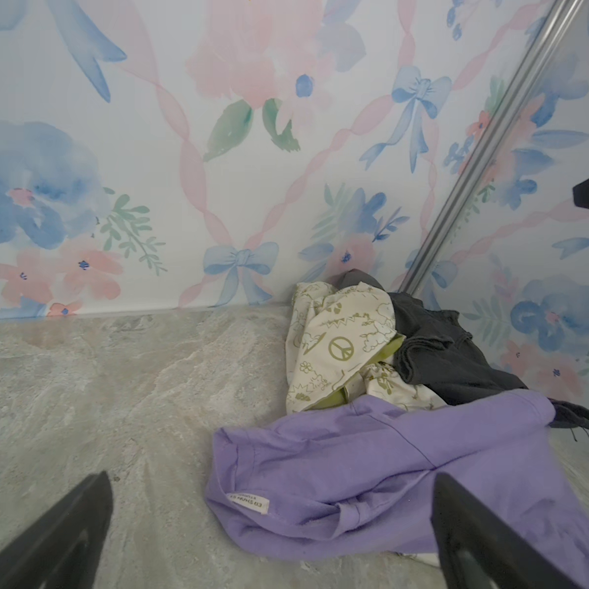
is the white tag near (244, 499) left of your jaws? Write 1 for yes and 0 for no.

1

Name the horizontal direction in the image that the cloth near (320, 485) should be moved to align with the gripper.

Left

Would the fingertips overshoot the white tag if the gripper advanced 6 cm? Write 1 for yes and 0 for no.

0

